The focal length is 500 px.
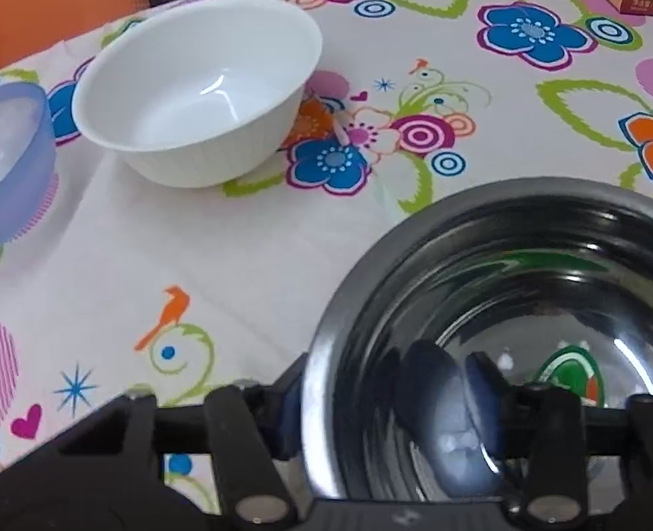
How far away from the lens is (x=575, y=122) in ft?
0.753

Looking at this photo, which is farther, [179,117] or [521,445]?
[179,117]

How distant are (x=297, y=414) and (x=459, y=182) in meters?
0.135

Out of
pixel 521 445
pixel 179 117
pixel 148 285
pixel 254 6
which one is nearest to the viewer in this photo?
pixel 521 445

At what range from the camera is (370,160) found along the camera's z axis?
22.3cm

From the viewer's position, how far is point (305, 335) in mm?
179

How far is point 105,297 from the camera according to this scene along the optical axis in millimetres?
195

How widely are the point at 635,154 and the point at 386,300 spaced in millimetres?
175

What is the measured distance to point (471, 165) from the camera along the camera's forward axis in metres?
0.217

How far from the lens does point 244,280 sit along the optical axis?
0.194m

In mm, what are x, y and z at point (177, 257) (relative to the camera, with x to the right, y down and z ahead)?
(-63, -3, 203)

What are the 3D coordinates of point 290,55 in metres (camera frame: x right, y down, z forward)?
(-0.020, -0.097, 0.219)

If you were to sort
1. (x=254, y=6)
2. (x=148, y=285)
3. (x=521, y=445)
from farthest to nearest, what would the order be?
1. (x=254, y=6)
2. (x=148, y=285)
3. (x=521, y=445)

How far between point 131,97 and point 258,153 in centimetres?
8.6

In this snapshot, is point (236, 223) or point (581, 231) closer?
point (581, 231)

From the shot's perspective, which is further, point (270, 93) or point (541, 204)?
point (270, 93)

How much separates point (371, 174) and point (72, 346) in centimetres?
14.9

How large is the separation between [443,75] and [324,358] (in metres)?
0.194

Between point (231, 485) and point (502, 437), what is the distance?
59mm

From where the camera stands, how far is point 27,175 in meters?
0.191

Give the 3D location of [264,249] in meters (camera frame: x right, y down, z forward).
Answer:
(-0.025, -0.006, 0.201)

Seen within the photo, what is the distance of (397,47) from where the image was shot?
0.273 m

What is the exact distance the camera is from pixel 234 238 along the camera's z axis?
0.206 meters
